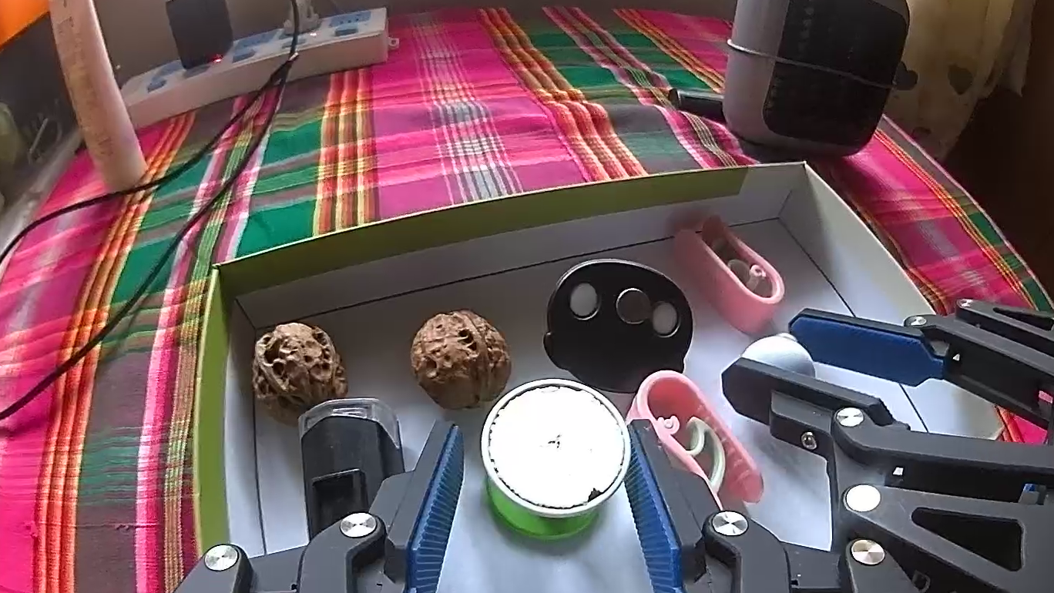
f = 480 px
Tell me the coordinates of the green spool in the camera's frame of reference, where the axes are x right, y down, z forward, in m.
=> (0.003, 0.033, 0.102)
